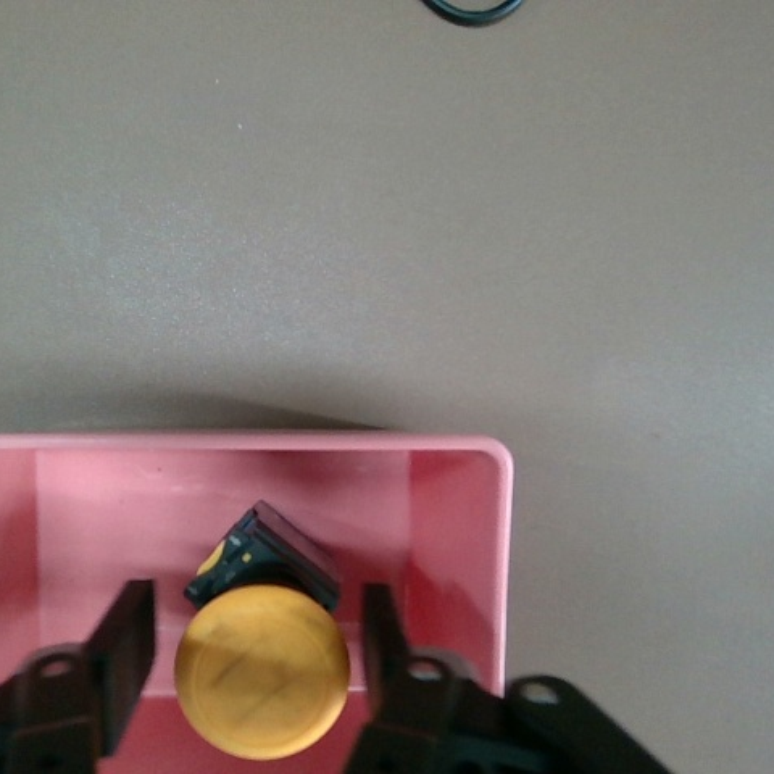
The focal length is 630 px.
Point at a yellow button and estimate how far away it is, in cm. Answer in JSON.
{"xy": [262, 665], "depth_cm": 13.3}
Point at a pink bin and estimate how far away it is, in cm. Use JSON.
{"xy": [15, 532], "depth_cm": 19.1}
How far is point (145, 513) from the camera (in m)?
0.208
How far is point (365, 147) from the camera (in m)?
0.207
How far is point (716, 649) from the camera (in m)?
0.224
